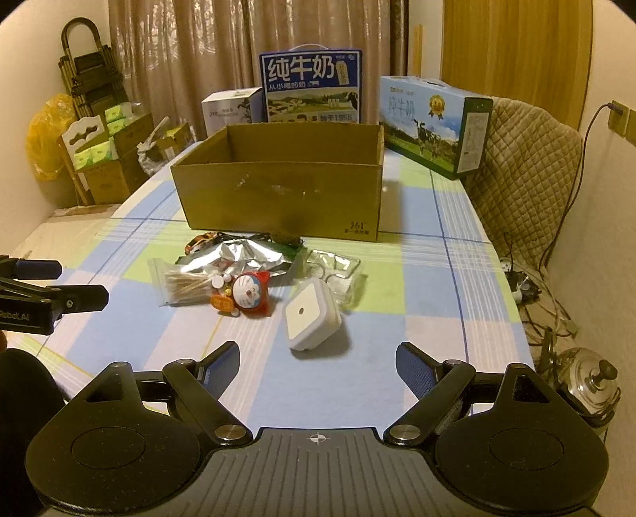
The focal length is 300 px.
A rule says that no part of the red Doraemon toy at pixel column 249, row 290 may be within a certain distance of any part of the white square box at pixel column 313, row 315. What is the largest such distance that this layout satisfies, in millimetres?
33 mm
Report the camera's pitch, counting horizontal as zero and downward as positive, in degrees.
41°
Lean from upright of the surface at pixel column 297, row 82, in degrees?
1°
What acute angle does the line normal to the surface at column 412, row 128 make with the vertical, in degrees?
89°
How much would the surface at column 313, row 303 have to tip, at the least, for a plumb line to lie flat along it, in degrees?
48°
